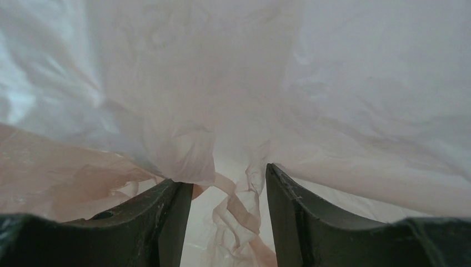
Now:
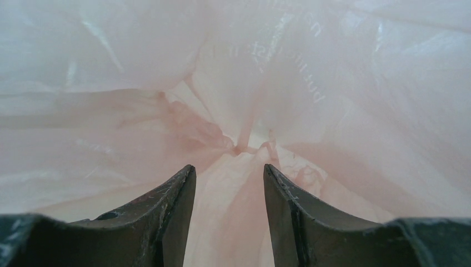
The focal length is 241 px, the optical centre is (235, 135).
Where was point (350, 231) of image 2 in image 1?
on the gripper
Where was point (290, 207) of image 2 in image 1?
on the gripper
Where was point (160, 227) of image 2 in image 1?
on the gripper
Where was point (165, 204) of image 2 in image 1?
on the gripper
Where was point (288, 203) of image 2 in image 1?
on the gripper
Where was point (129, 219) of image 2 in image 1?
on the gripper
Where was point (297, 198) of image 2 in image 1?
on the gripper
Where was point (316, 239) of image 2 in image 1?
on the gripper
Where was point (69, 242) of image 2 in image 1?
on the gripper
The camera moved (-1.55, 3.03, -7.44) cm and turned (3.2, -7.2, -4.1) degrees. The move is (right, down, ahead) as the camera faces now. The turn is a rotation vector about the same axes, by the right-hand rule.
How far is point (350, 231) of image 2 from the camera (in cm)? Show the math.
Match in image 1: it moves with the camera, so can't triangulate
Estimated depth ≈ 4.2 cm
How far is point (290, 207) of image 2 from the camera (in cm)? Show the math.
Match in image 1: it moves with the camera, so can't triangulate
Estimated depth ≈ 8.5 cm
